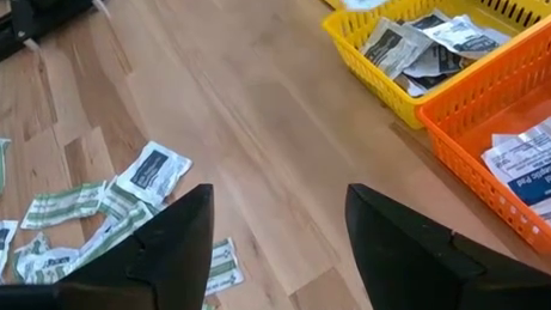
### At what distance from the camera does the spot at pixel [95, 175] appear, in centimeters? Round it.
36 centimeters

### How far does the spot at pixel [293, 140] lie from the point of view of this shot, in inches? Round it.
13 inches

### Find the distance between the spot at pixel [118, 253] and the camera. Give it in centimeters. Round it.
7 centimeters

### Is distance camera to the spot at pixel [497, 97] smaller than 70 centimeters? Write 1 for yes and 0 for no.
1

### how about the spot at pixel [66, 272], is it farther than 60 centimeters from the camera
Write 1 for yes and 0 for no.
0

